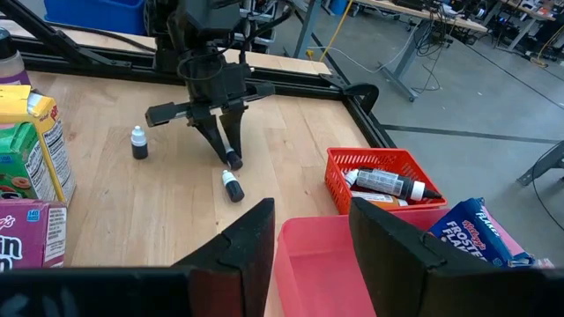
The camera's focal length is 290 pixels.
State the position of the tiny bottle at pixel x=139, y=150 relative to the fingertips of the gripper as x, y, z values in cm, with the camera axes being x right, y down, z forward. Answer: (-19.9, -3.1, 26.4)
